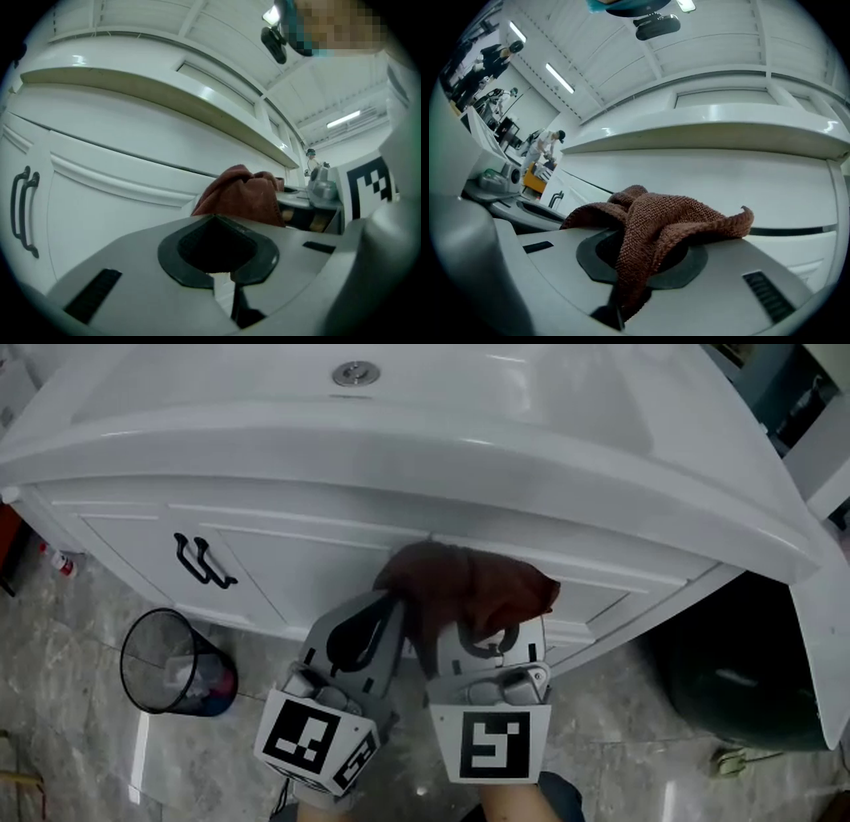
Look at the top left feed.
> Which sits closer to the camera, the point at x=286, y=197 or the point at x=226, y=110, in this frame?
point at x=286, y=197
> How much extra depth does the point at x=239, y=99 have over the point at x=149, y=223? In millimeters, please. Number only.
1468
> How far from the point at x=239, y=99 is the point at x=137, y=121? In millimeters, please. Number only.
1959
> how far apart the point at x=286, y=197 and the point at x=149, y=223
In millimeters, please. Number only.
154
